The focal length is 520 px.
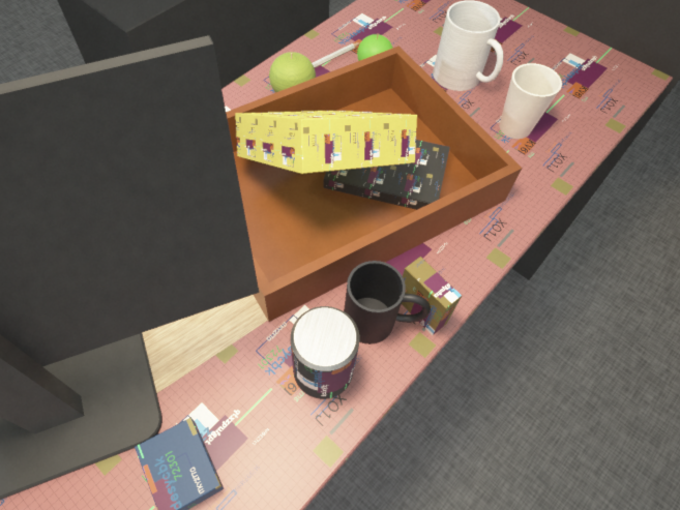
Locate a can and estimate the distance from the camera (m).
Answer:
(324, 351), 0.543 m

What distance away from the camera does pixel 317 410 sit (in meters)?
0.62

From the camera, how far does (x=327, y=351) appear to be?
0.54 meters

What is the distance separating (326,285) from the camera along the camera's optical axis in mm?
683

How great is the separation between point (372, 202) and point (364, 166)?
15.1cm

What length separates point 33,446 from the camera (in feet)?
1.88

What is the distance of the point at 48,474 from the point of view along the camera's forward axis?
1.831 feet

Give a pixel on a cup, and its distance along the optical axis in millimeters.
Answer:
[526, 103], 795 millimeters

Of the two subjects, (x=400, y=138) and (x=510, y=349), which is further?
(x=510, y=349)

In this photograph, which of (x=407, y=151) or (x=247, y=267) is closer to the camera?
(x=247, y=267)

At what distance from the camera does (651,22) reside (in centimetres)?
92.7

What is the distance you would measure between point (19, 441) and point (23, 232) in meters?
0.34

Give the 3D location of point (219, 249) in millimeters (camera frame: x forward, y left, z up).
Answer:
(477, 111, 5)

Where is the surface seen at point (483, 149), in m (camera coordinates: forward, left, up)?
(0.767, -0.208, 0.153)

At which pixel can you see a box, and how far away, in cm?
[326, 139], 59.6 cm

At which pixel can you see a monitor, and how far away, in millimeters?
(43, 257), 390 millimeters

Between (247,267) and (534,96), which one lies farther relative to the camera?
(534,96)

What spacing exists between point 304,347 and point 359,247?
16.3cm

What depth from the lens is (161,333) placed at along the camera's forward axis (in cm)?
66.0

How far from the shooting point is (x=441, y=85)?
92.5cm

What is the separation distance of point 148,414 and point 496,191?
0.54 m
